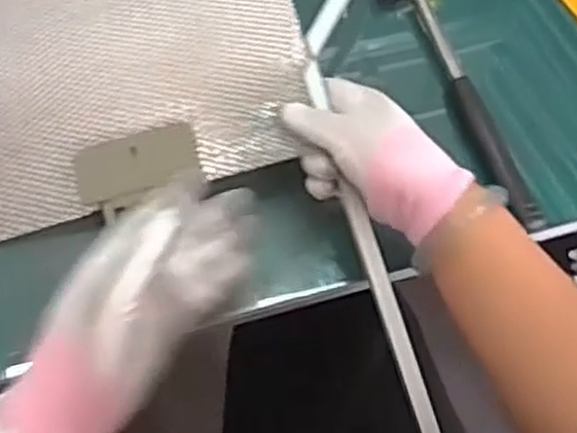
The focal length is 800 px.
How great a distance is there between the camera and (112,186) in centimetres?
55.3

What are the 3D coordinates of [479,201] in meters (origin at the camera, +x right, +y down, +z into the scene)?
(0.121, -0.011, 0.513)

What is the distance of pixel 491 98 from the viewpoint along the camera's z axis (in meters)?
1.05

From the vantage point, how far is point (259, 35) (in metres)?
0.58

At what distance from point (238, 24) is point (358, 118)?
13.7cm

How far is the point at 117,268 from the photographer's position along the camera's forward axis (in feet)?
1.37

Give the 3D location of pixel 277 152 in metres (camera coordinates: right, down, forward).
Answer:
(-0.008, -0.046, 0.561)

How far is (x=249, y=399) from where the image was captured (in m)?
0.79

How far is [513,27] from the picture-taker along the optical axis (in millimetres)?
983

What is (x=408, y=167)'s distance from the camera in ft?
1.66

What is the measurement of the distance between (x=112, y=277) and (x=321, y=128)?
0.18 m

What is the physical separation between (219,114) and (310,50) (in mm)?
80

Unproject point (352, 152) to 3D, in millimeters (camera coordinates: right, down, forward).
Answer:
(41, -42, 521)

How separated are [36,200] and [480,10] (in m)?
0.66

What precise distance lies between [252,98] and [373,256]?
14.2 centimetres

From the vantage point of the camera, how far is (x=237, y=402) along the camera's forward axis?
0.79m

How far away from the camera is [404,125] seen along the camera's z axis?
1.721 ft
